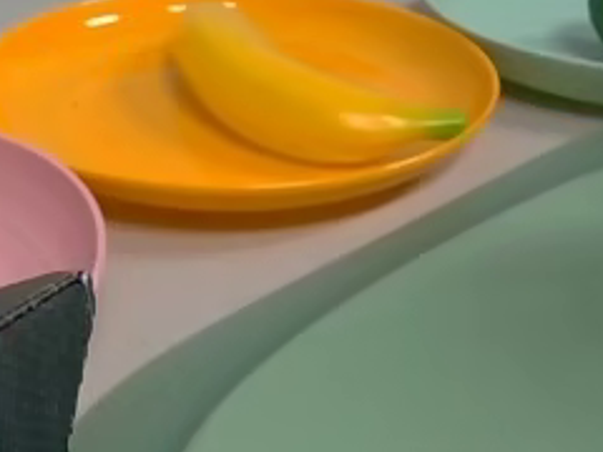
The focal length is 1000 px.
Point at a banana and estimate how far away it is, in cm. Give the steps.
Position in the image: (285, 106)
Edge pixels: (286, 153), (324, 71)
Apparent span = √((324 - 286)² + (153 - 71)²) = 90 px
Actual span ≈ 3.3 cm
Distance from the camera = focal length × actual span / apparent span = 1000 × 3.3 / 90 = 36.7 cm
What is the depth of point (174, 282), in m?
0.289
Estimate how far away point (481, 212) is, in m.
0.328
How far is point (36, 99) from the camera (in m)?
0.382
